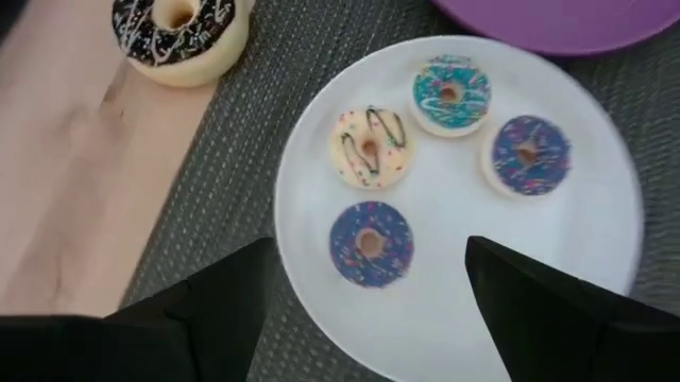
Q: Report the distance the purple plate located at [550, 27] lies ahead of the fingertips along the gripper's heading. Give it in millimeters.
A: 143 millimeters
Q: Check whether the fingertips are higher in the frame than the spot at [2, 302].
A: Yes
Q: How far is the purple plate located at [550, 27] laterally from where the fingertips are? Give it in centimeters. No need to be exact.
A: Right by 12 centimeters
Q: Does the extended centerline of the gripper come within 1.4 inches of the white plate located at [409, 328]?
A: No
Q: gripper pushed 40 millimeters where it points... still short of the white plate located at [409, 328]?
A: Yes
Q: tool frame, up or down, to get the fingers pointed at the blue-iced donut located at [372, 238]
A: Down
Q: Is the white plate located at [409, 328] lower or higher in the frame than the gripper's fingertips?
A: Lower
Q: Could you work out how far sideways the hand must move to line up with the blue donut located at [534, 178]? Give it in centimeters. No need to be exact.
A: Right by 10 centimeters
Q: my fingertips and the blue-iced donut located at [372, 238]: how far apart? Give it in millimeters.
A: 81 millimeters
